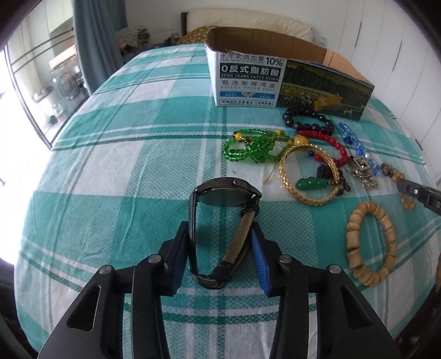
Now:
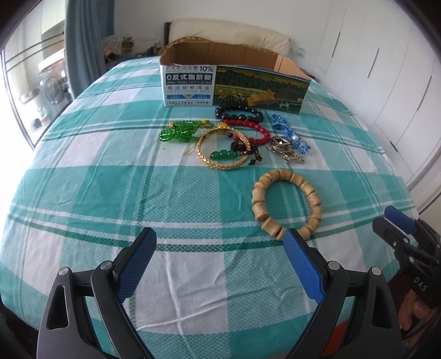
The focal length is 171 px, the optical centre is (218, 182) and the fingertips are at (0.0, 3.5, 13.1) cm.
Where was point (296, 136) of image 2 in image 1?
[367, 152]
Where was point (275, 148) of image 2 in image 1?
[357, 172]
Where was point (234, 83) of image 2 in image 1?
[304, 83]
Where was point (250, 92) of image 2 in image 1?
[318, 94]
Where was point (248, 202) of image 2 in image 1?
[343, 247]
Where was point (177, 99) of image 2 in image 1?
[233, 97]
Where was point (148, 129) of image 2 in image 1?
[201, 139]
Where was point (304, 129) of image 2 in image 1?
[368, 141]
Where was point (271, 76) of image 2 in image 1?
[342, 79]
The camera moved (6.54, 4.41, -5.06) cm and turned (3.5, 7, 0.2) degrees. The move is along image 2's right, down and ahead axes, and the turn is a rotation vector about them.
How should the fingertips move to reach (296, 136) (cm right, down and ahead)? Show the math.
Match in image 1: (367, 152)
Lens distortion: too large to triangulate
Depth ≈ 24.7 cm
Right of the camera ≈ 12.5 cm
Down from the camera ≈ -7.5 cm
From the fingertips = (right, down, depth) − fingertips = (12.5, -7.5, 24.7) − (0.0, 3.5, 13.1) = (12.5, -11.0, 11.6) cm
Between the fingers? no
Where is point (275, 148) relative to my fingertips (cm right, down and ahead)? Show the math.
Match in image 1: (357, 172)
Lens distortion: too large to triangulate
Depth ≈ 22.1 cm
Right of the camera ≈ 7.8 cm
Down from the camera ≈ -4.7 cm
From the fingertips = (right, down, depth) − fingertips = (7.8, -4.7, 22.1) − (0.0, 3.5, 13.1) = (7.8, -8.2, 9.0) cm
Between the fingers? no
